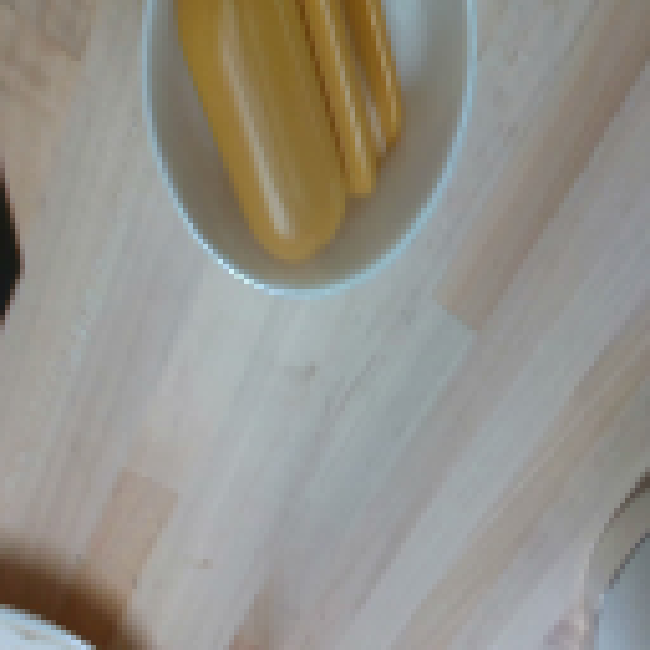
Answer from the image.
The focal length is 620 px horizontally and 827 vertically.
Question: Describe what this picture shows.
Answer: A pale bowl holding several shiny, rounded, mustard-yellow objects sits on a light wooden surface, with parts of other items at the picture's edges.

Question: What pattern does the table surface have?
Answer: Diagonal wood-grain strips

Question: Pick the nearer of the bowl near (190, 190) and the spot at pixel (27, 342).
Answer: The bowl near (190, 190)

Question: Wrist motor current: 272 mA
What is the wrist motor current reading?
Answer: 272 mA

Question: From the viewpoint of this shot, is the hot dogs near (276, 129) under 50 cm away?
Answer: Yes

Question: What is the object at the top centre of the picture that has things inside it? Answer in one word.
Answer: Bowl

